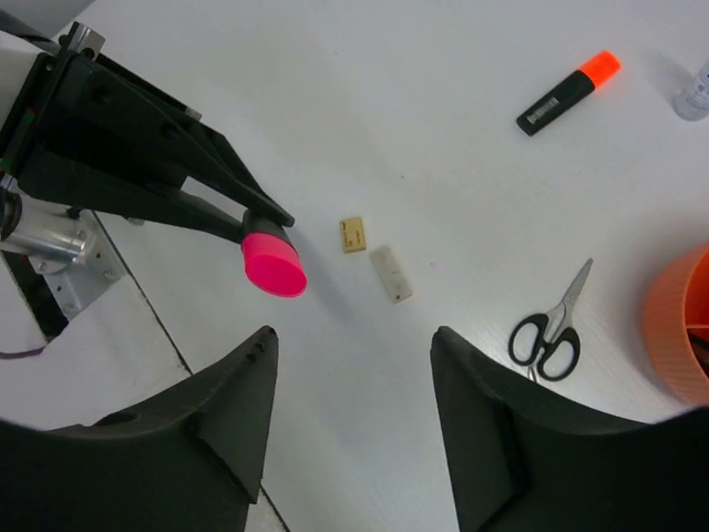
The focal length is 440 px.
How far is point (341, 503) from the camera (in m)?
0.397
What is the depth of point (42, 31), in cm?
64.2
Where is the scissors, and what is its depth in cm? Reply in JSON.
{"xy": [565, 333], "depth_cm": 38.2}
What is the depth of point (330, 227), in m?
0.452
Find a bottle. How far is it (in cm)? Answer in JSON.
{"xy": [690, 104], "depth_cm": 38.4}
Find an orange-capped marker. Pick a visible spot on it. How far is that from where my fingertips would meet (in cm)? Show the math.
Where the fingertips would meet: at (354, 337), depth ~ 14.9 cm
Orange-capped marker: at (604, 65), depth ~ 41.0 cm
Forward = object depth - fingertip depth = 41.0 - 14.9 = 26.1 cm
Right of the fingertips ~ 23.5 cm
Down from the fingertips ~ -21.7 cm
Distance = sqrt(forward**2 + right**2 + down**2) = sqrt(26.1**2 + 23.5**2 + (-21.7)**2) = 41.3 cm
